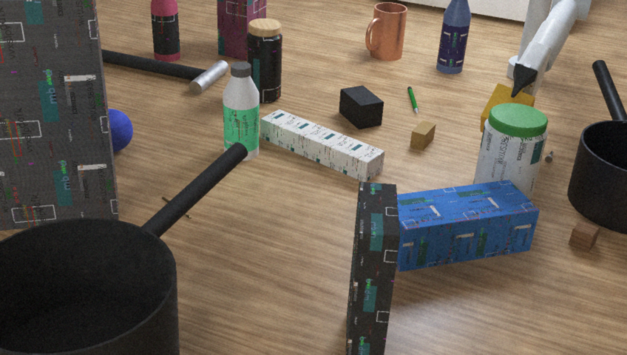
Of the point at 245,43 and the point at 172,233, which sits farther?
the point at 245,43

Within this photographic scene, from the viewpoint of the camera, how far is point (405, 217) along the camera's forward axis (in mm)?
872

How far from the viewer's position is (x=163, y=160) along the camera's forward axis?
108.6 cm

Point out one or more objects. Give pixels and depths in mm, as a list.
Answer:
- hammer (170, 69): 1336 mm
- box (322, 145): 1081 mm

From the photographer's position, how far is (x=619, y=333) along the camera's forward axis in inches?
31.80

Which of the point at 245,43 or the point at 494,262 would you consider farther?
the point at 245,43

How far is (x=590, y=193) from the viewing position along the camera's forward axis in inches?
38.89

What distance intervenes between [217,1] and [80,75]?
2.008 ft

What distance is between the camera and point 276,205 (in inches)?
39.21

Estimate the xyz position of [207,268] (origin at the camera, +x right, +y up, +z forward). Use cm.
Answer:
(-13.0, -11.2, 87.2)

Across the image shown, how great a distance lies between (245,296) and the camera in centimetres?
83.2

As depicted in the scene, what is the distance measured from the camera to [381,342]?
714 millimetres

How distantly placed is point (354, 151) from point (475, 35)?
2.294 feet

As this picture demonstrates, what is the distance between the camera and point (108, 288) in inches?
31.52

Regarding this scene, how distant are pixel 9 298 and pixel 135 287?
129 mm

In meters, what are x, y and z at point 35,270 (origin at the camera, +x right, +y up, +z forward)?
(-0.297, -0.099, 0.757)

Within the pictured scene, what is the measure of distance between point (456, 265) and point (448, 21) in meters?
0.638

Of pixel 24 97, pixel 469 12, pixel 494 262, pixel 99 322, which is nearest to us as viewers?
pixel 99 322
